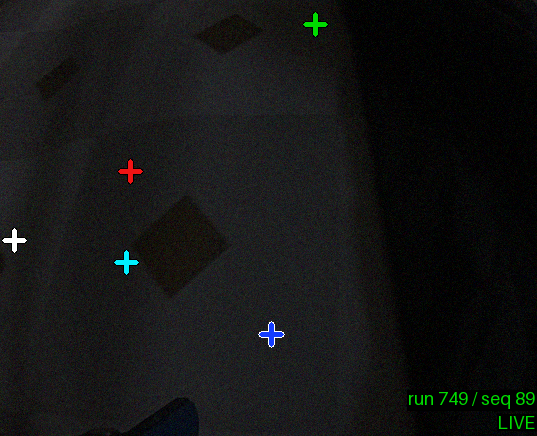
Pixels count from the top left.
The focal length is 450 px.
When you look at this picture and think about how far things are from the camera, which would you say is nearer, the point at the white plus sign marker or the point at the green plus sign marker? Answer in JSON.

{"answer": "point at the white plus sign marker"}

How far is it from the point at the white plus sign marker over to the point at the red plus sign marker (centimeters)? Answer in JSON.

{"answer_cm": 10.0}

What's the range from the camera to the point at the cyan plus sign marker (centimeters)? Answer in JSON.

{"answer_cm": 24.0}

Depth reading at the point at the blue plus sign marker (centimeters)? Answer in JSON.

{"answer_cm": 20.8}

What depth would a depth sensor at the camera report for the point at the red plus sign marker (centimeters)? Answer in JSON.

{"answer_cm": 27.6}

